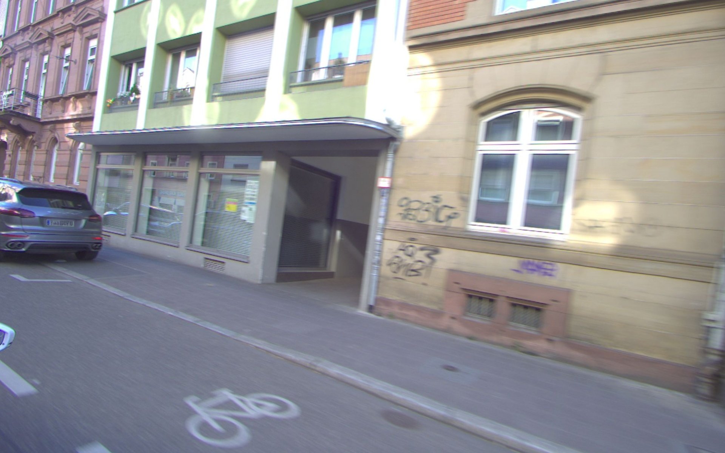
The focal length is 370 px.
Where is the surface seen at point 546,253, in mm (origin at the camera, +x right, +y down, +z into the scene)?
(2767, 245, 5669)

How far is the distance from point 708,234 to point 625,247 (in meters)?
0.89

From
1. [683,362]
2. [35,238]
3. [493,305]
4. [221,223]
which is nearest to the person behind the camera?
[683,362]

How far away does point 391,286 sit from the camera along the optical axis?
6.98 m

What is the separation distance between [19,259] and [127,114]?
575 cm

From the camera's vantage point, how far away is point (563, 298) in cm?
548

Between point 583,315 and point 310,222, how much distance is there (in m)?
11.4

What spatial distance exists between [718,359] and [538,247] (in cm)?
239

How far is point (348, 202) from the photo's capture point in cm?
1160

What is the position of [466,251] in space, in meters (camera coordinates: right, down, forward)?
(1.74, 0.24, 6.33)

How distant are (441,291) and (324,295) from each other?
2.98 metres

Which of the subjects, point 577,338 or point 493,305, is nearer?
point 577,338

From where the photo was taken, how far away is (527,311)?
590cm

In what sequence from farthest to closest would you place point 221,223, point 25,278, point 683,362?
point 221,223 → point 25,278 → point 683,362

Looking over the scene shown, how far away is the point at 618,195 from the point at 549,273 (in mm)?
1415

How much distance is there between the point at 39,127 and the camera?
52.5 feet

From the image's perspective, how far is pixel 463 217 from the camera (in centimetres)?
647

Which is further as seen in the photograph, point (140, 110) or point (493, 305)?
point (140, 110)

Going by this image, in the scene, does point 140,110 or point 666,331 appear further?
point 140,110

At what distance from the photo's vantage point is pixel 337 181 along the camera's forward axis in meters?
11.4

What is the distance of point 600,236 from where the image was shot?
5409mm

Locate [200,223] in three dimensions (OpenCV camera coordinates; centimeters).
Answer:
(-467, -36, 1062)

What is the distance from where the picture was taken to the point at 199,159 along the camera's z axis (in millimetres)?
10344
